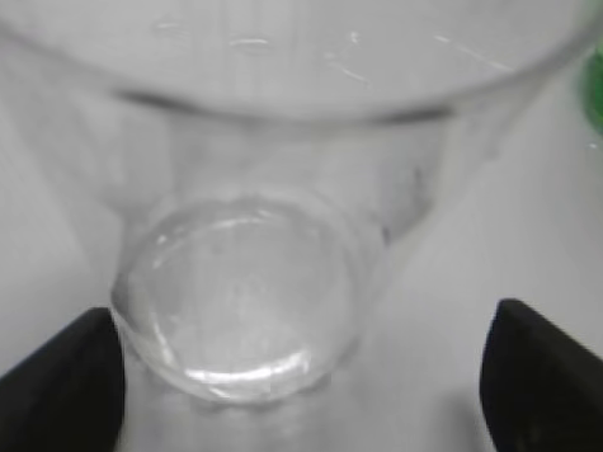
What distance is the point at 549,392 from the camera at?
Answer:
3.8 in
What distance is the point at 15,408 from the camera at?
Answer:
3.3 in
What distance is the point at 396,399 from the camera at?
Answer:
4.7 in
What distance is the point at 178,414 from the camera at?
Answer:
4.5 in
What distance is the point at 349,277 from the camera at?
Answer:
5.4 in
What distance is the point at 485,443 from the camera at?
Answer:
4.6 in
